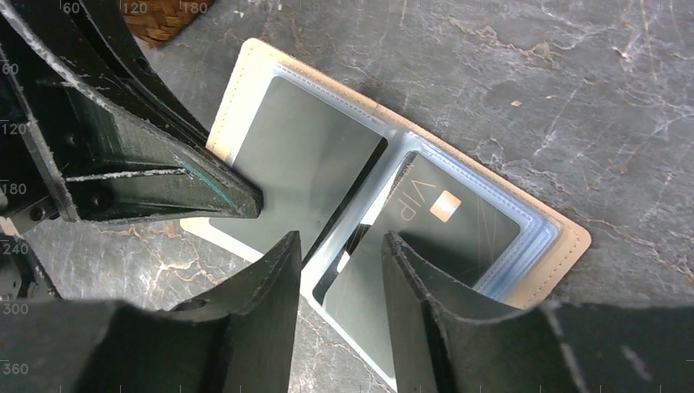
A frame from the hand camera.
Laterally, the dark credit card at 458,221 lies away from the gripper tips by 1.8 inches right.
